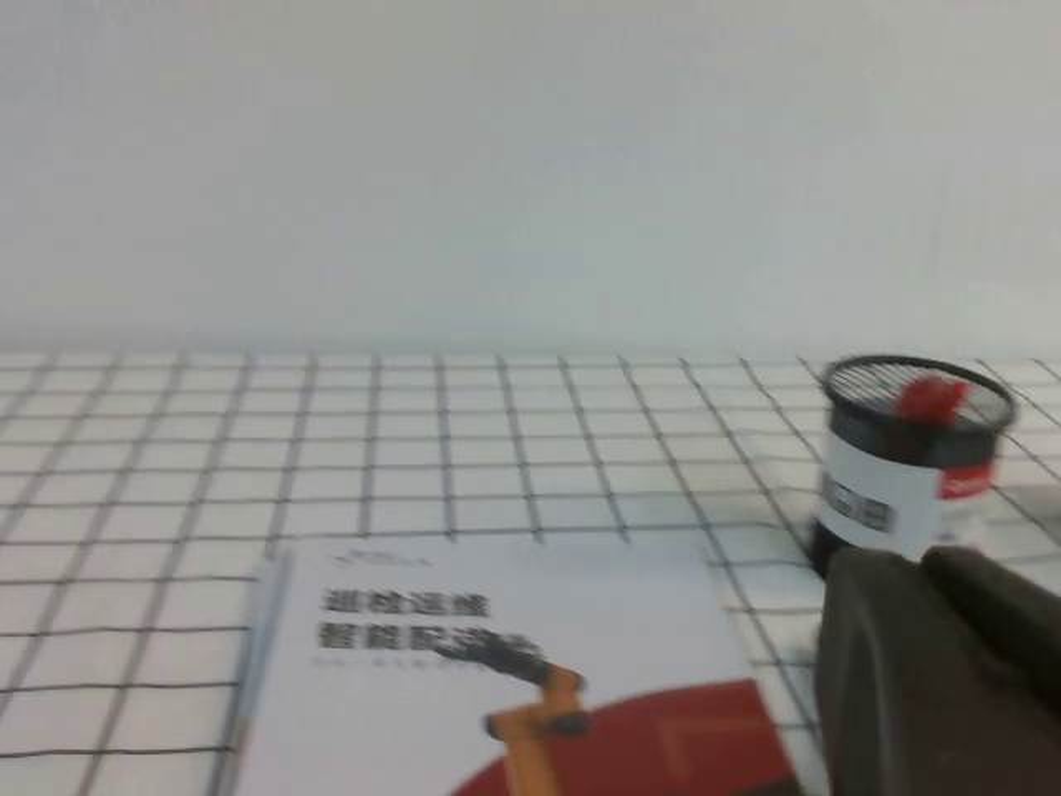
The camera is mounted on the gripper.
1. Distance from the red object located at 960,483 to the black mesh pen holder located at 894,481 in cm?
2.9 cm
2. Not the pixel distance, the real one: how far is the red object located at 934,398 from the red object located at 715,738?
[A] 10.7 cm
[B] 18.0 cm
B
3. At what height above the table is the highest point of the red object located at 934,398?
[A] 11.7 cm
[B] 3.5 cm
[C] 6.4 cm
A
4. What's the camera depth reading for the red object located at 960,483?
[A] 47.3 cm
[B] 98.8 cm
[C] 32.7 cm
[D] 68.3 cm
A
